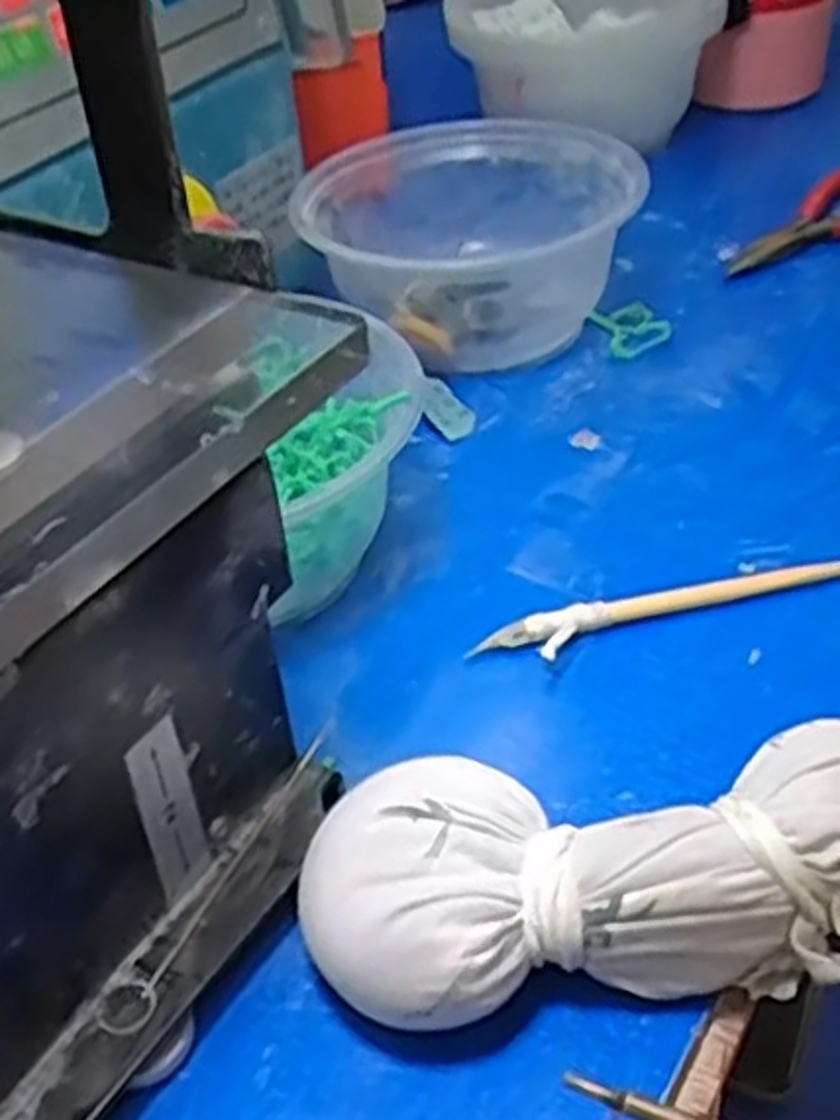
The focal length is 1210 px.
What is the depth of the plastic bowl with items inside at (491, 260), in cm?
49.3
